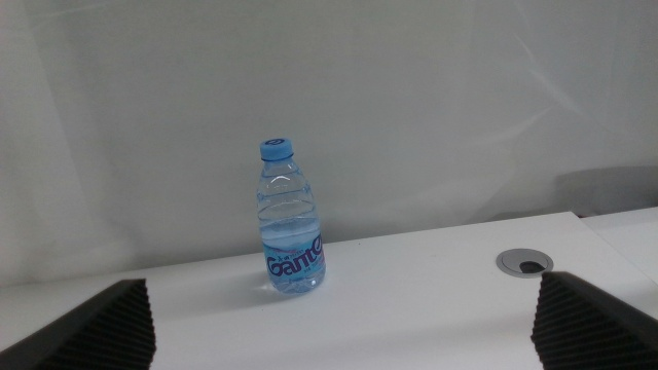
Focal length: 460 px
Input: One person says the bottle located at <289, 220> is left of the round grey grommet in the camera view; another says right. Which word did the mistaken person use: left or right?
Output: Right
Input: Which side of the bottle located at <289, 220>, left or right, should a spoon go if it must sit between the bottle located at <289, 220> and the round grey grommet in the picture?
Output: Right
